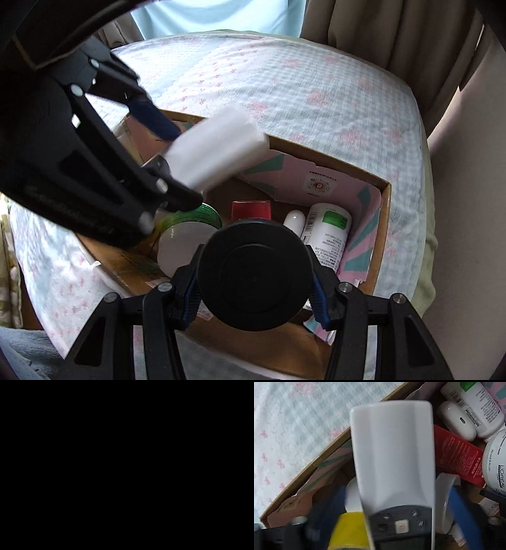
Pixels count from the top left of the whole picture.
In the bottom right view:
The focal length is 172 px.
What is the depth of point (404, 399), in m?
0.14
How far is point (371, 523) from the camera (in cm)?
10.5
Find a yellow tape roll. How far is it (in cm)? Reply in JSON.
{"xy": [345, 531], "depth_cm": 15.8}
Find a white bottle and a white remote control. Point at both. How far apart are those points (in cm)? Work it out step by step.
White bottle: pixel (476, 400), depth ~ 18.0 cm
White remote control: pixel (395, 467), depth ~ 10.1 cm
Offset in the image plane ~ 11.2 cm
Depth offset = 18.0 - 10.1 = 7.9 cm
Straight-line distance = sqrt(offset in the image plane**2 + depth offset**2) = sqrt(11.2**2 + 7.9**2) = 13.7 cm
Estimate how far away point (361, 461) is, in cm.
10.1
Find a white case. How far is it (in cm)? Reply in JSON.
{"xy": [456, 420], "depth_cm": 18.7}
